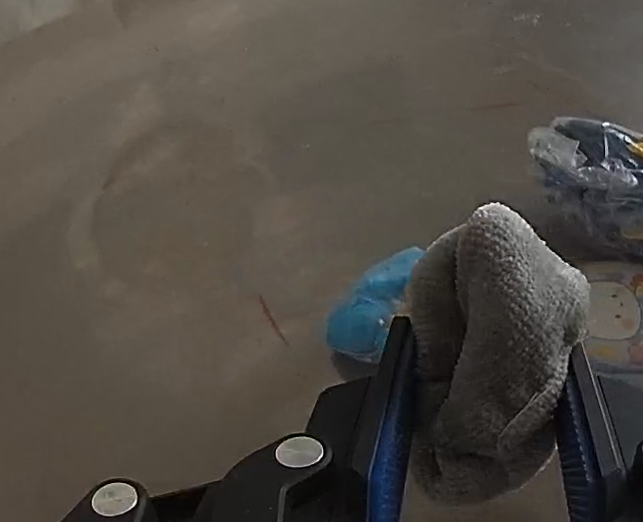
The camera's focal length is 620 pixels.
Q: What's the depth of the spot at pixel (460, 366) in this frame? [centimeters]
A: 10.2 cm
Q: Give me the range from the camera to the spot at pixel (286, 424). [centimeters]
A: 19.4 cm
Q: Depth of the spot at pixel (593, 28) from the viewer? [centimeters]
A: 35.6 cm
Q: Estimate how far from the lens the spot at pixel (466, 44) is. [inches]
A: 14.0 in
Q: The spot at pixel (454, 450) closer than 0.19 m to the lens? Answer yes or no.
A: yes
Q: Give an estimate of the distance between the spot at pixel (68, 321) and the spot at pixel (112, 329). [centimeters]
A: 2.4 cm
